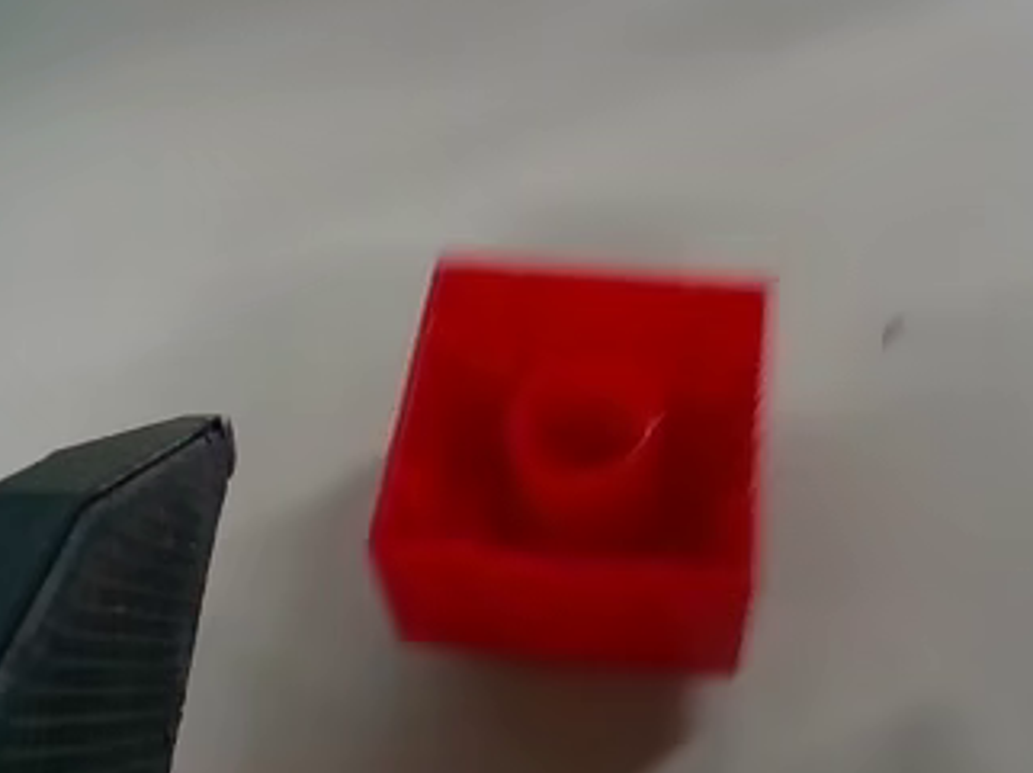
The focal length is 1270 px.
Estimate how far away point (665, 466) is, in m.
0.120
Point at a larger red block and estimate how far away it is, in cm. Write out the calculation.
Position in the image: (575, 463)
Edge pixels: (554, 660), (584, 267)
Size in pixels = √((584 - 554)² + (660 - 267)²) = 394 px
True size ≈ 3.8 cm
Depth = focal length × true size / size in pixels = 1270 × 3.8 / 394 = 12.2 cm
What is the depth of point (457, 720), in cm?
12.3
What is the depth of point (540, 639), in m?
0.121
